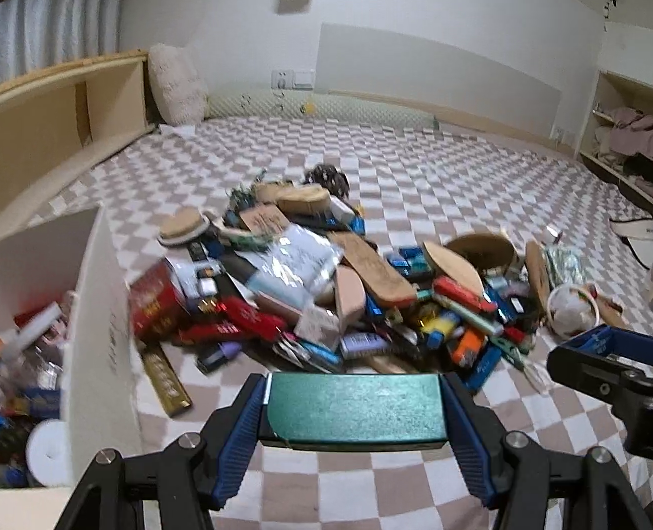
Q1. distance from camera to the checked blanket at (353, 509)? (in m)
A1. About 0.158 metres from the camera.

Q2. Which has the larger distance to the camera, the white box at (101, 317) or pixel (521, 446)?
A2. That's the white box at (101, 317).

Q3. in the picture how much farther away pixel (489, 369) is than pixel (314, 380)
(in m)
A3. By about 0.147 metres.

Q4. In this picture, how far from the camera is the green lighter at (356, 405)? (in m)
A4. Around 0.098 metres.

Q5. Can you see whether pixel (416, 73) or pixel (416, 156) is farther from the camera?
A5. Pixel (416, 73) is the more distant one.

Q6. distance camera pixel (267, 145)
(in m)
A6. I'd say 0.772 metres.

